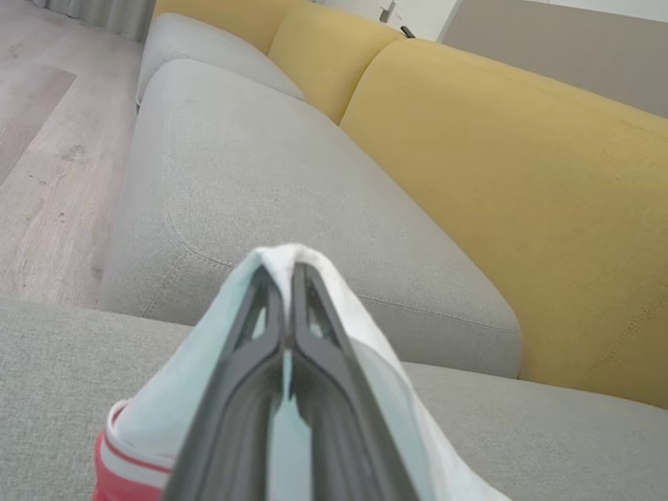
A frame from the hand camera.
I need the depth offset of pixel (624, 333) relative to pixel (536, 430), please. [inches] A rough figure will do. Number only. 11
I'd like the distance from the camera to pixel (393, 238). [inches] A rough figure will do. Number only. 27
Estimate the distance between the camera and pixel (559, 14). [inches] A rough figure will do. Number only. 50
Does pixel (91, 269) appear closer to the camera than pixel (614, 491) in this picture? Yes or no? no
Estimate depth: pixel (457, 98). [inches] A rough figure will do. Number only. 42
